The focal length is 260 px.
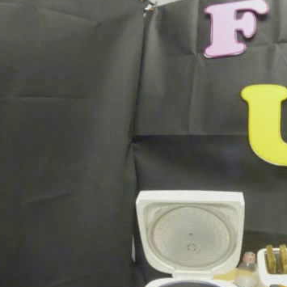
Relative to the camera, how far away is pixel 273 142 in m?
0.880

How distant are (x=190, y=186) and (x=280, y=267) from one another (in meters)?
0.589

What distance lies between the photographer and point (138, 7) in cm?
139.5

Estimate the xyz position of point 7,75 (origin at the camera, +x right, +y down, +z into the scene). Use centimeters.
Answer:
(-52.7, -30.1, 84.7)

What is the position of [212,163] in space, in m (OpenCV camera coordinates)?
(0.287, 0.091, 1.049)

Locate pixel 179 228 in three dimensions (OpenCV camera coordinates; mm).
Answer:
(84, 237, 602)

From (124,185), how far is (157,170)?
0.597 ft

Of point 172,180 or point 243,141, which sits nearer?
point 243,141

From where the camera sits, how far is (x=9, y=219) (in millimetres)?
803

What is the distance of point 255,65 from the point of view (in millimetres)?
962

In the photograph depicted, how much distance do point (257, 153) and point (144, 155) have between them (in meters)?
0.565

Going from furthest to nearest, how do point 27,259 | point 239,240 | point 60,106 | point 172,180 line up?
point 172,180
point 60,106
point 27,259
point 239,240

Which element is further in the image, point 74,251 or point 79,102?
point 79,102

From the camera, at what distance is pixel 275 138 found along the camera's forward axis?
0.876 metres

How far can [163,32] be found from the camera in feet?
4.346

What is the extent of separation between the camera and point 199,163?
1088 millimetres

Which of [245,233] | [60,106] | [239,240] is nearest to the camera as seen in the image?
[239,240]

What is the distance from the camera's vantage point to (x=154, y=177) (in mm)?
1234

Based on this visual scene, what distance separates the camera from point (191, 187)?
1.102 metres

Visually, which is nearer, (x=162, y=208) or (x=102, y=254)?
(x=162, y=208)

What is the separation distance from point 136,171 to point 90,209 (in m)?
0.351

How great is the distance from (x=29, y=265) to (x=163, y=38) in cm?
135.7

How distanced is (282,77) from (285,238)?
730 mm
